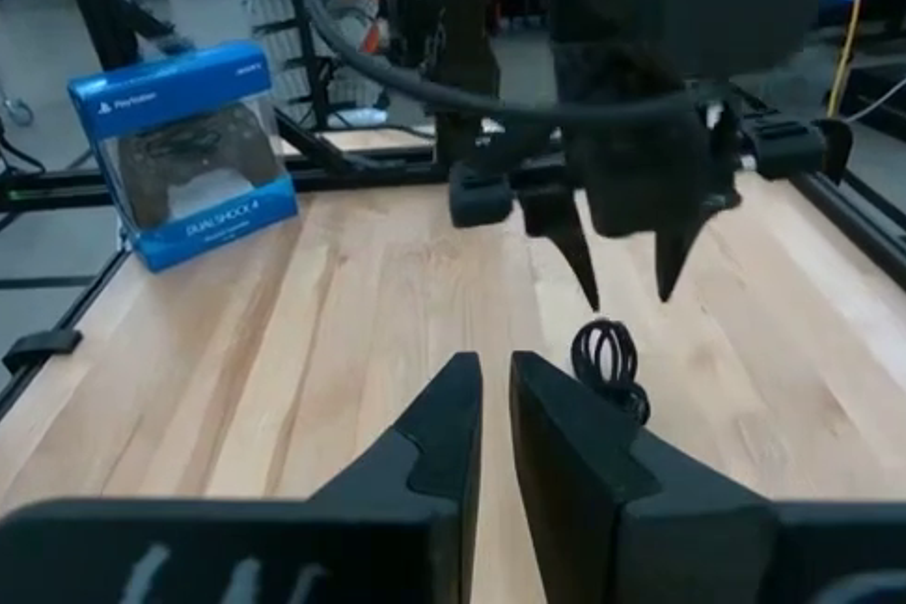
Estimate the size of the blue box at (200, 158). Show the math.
Actual size ≈ 18.6 cm
Edge pixels: (161, 60), (233, 240)
Size in pixels = √((233 - 161)² + (240 - 60)²) = 194 px
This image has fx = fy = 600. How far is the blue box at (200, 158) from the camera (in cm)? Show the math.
Depth = focal length · actual size / size in pixels = 600 · 18.6 / 194 = 57.5 cm
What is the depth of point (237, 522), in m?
0.035
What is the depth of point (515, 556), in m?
0.330
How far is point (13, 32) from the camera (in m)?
5.306
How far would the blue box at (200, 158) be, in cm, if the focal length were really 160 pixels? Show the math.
Depth = focal length · actual size / size in pixels = 160 · 18.6 / 194 = 15.3 cm
